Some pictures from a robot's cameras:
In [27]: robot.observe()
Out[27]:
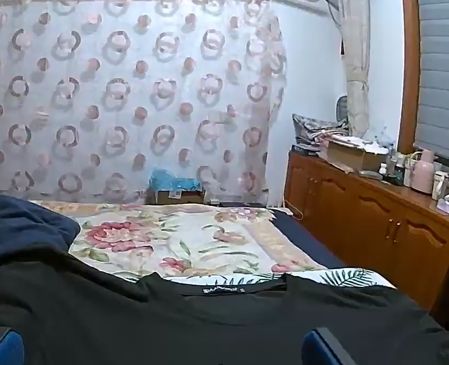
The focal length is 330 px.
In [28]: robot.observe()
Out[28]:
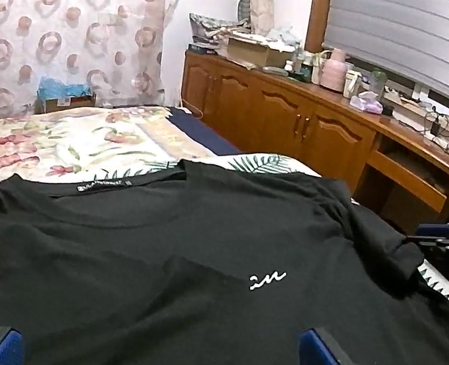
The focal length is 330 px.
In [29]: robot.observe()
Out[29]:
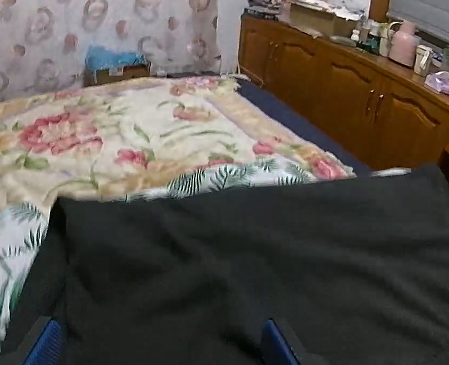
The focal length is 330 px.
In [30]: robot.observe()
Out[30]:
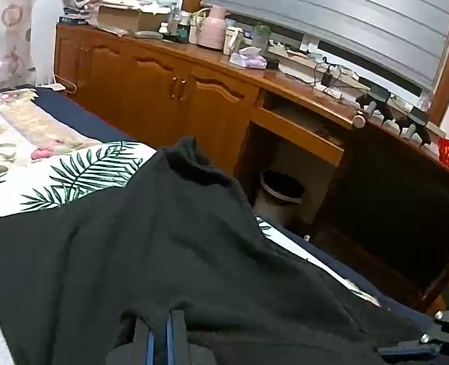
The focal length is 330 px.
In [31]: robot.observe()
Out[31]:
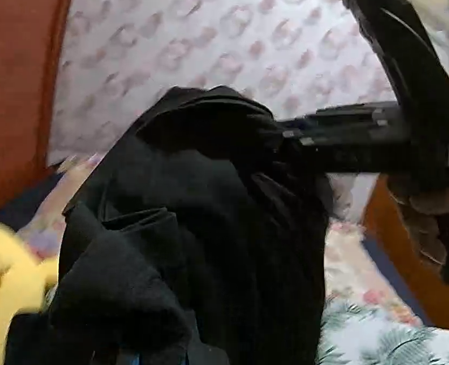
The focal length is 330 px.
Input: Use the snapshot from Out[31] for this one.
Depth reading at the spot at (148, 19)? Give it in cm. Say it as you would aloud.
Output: one hundred eighty-three centimetres
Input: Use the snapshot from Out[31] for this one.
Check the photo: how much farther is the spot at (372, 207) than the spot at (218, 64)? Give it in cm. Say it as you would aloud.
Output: thirty-nine centimetres
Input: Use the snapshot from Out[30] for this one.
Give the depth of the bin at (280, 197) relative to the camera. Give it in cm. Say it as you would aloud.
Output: one hundred sixty centimetres
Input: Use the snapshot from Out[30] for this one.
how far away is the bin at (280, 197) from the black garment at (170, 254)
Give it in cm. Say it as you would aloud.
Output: one hundred forty centimetres
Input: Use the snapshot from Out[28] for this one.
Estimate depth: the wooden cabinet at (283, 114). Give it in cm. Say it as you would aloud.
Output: one hundred seventy-five centimetres
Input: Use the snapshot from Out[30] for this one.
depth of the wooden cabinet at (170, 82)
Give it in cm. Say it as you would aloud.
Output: one hundred fifty-six centimetres
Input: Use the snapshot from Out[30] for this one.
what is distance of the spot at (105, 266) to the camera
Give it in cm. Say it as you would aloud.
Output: twenty-one centimetres
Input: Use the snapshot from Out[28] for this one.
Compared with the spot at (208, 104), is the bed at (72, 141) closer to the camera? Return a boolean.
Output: true
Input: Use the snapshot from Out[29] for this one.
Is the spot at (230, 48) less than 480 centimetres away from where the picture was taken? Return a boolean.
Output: true
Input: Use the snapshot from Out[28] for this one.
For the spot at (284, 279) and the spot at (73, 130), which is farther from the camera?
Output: the spot at (73, 130)
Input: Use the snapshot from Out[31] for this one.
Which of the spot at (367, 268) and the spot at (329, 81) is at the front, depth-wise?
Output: the spot at (367, 268)
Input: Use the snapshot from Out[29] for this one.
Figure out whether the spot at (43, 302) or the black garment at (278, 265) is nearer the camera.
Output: the spot at (43, 302)
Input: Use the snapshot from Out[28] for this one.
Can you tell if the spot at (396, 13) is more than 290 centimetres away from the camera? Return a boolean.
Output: false
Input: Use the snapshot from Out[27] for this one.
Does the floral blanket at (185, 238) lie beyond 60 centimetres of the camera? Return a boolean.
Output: true
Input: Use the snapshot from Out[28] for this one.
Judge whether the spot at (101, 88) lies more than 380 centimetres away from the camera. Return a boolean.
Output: false
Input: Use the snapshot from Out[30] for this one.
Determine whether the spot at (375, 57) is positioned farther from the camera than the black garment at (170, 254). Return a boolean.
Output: true
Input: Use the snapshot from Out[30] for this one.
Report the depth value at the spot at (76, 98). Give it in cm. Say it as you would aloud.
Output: two hundred one centimetres
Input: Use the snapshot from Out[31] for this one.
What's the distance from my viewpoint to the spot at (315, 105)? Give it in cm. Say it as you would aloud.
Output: two hundred fourteen centimetres
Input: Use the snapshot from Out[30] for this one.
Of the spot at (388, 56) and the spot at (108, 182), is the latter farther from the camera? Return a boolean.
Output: false
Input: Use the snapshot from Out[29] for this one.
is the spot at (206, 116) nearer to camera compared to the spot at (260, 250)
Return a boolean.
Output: false
